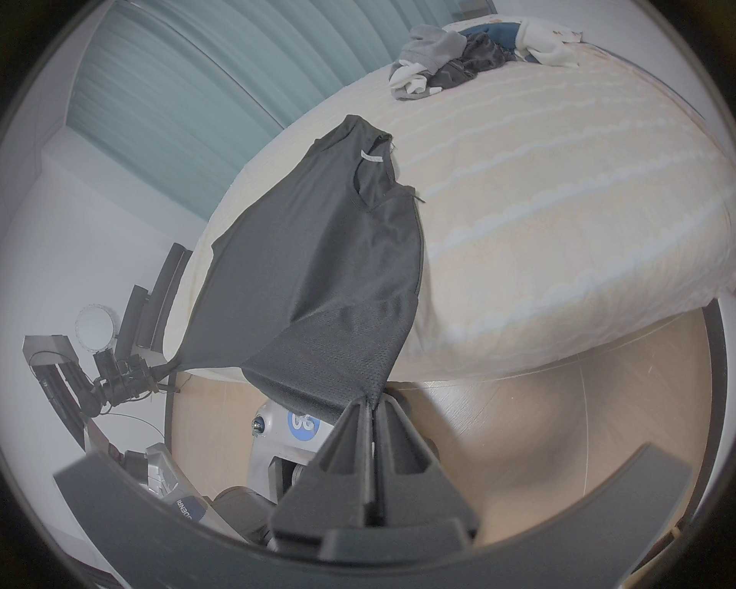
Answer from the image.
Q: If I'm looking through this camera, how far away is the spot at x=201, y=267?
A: Close to 60.2 cm.
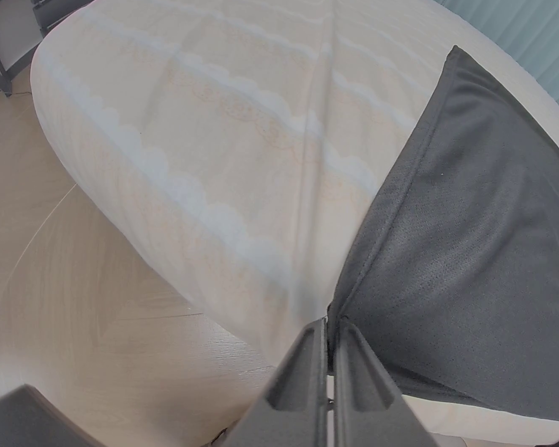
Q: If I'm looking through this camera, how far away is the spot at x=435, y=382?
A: Close to 9.3 cm.
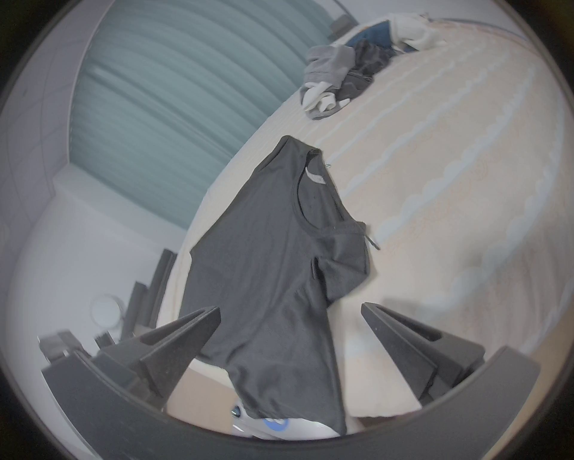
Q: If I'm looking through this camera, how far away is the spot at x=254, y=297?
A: Close to 20.6 cm.
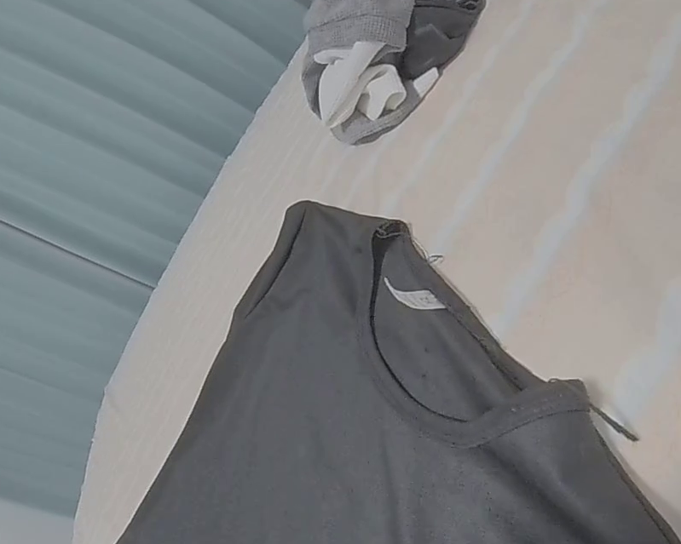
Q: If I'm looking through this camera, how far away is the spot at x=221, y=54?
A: Close to 150.0 cm.
